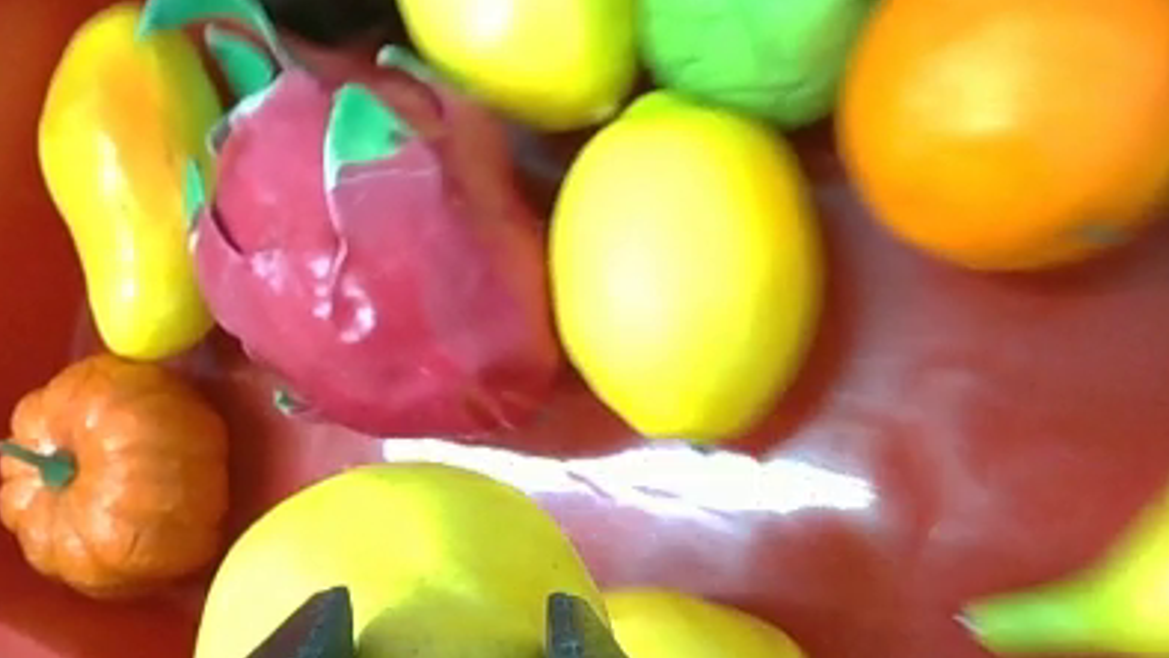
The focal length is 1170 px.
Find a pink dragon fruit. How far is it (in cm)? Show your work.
Location: (363, 241)
Opposite edges: (194, 232), (511, 170)
Size in pixels = √((511 − 194)² + (232 − 170)²) = 323 px
True size ≈ 8.6 cm
Distance = focal length × true size / size in pixels = 1170 × 8.6 / 323 = 31.2 cm
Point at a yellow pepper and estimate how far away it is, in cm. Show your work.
Location: (132, 102)
Opposite edges: (120, 353), (135, 3)
Size in pixels = √((135 − 120)² + (353 − 3)²) = 350 px
True size ≈ 11.8 cm
Distance = focal length × true size / size in pixels = 1170 × 11.8 / 350 = 39.4 cm
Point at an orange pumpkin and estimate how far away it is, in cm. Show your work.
Location: (114, 463)
Opposite edges: (112, 357), (112, 597)
Size in pixels = 597 − 357 = 240 px
True size ≈ 7.9 cm
Distance = focal length × true size / size in pixels = 1170 × 7.9 / 240 = 38.5 cm
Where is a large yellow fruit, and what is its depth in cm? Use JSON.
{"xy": [449, 558], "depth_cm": 15.9}
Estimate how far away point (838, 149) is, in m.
0.320
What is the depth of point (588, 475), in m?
0.351
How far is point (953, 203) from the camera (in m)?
0.253
